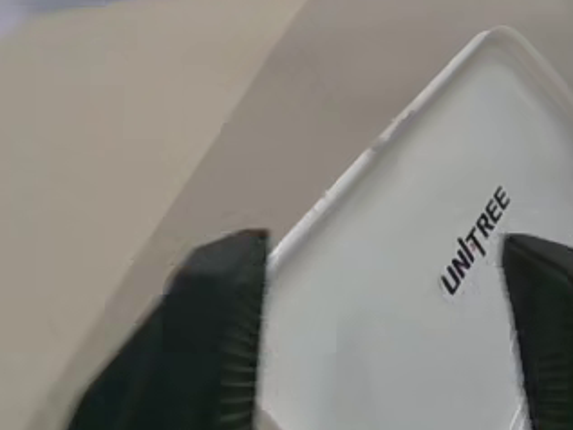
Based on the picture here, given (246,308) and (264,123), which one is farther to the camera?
(264,123)

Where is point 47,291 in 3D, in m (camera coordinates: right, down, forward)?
(-0.129, 0.042, 0.396)

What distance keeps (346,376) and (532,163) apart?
0.128 m

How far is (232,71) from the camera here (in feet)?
1.946

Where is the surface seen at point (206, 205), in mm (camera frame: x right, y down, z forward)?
(-46, -6, 423)

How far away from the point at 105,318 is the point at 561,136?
23.2 cm

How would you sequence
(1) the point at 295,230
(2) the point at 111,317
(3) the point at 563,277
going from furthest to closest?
1. (2) the point at 111,317
2. (1) the point at 295,230
3. (3) the point at 563,277

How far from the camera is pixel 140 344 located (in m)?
0.074

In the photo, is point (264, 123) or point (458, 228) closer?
point (458, 228)

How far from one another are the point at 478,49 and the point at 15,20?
0.787 meters

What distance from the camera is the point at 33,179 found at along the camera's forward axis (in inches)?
20.62

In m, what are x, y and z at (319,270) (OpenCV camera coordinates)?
(0.009, 0.015, 0.191)

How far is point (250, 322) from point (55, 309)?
0.320 meters

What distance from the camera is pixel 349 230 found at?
20.1 cm

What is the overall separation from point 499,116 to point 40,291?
26.6cm

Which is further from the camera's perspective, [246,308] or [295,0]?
[295,0]

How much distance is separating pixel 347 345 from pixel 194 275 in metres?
0.110

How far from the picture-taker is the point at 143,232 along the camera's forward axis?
0.419 meters

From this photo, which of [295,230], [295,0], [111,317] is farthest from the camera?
[295,0]

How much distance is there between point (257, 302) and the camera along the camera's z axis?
3.61 inches

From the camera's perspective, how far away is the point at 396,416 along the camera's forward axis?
18.6 centimetres

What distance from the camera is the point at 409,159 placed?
0.226m

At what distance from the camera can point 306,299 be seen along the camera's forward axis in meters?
0.186
